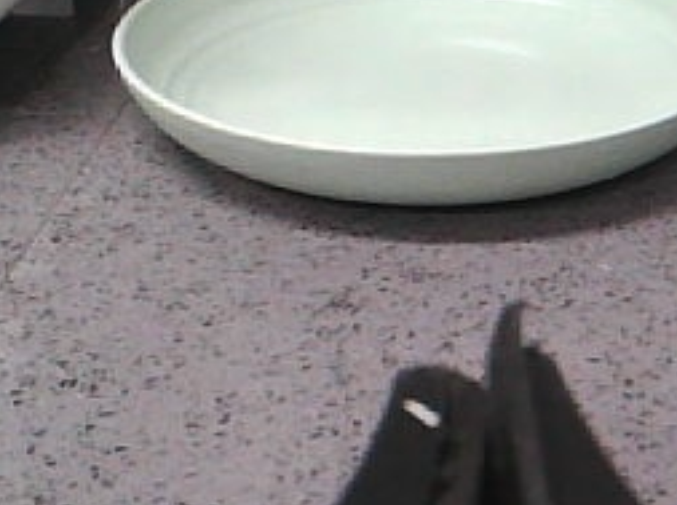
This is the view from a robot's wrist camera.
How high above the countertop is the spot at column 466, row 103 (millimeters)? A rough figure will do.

0 mm

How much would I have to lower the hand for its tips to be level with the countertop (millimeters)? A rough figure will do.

93 mm

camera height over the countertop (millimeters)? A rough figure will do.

168 mm

